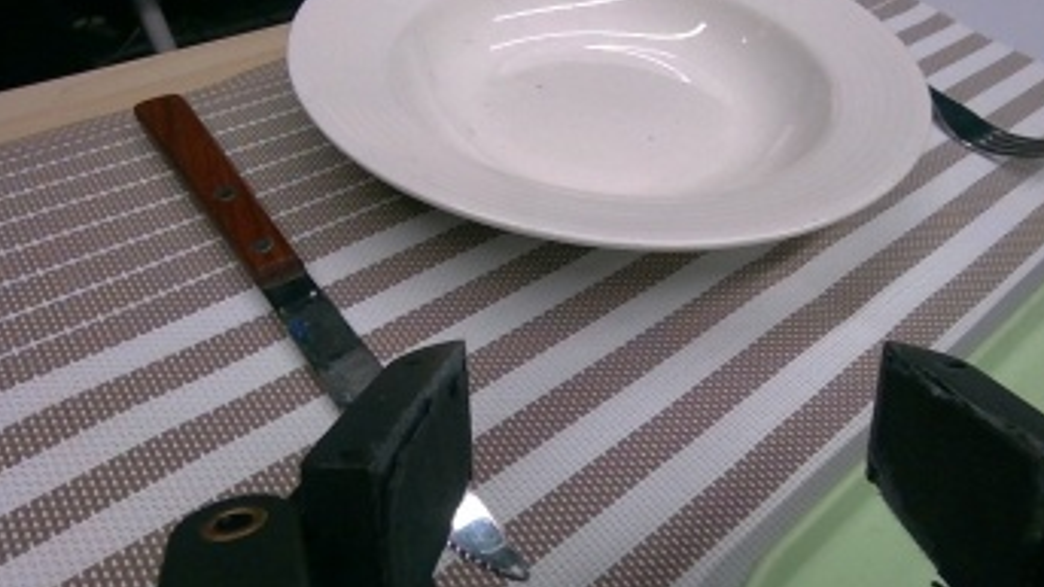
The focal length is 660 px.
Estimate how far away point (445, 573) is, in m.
0.140
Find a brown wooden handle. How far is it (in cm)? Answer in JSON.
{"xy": [168, 120], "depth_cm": 21.1}
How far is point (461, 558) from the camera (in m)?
0.142
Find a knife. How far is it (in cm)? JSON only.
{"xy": [342, 363], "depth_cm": 16.8}
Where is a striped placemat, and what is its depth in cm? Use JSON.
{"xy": [674, 366], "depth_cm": 18.1}
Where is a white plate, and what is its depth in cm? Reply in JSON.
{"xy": [643, 114], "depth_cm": 24.4}
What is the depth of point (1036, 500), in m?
0.066
